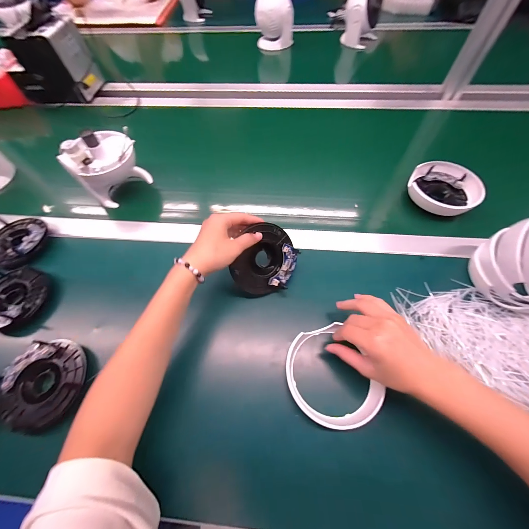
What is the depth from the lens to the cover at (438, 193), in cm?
43.3
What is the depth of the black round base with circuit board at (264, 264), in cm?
34.5
